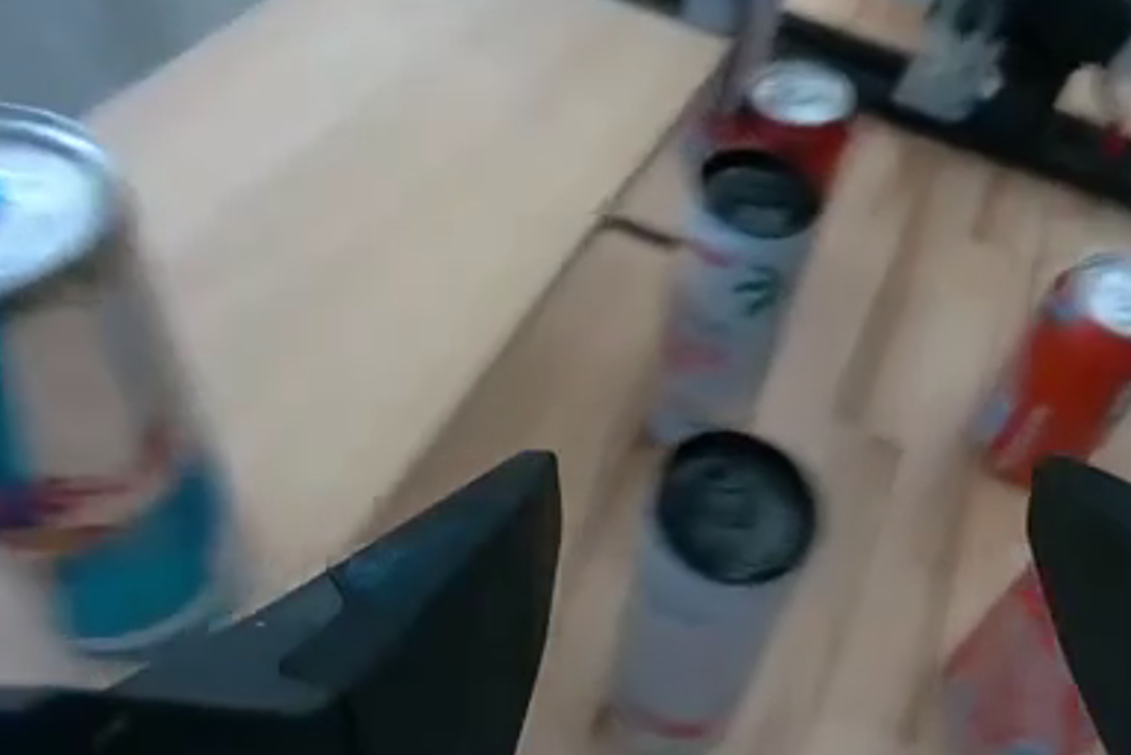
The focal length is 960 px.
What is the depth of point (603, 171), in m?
0.396
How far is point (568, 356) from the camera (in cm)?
51.4
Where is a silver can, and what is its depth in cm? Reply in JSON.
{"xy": [756, 201], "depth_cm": 38.6}
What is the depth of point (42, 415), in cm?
16.8
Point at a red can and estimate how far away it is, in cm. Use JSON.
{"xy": [1097, 348], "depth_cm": 42.7}
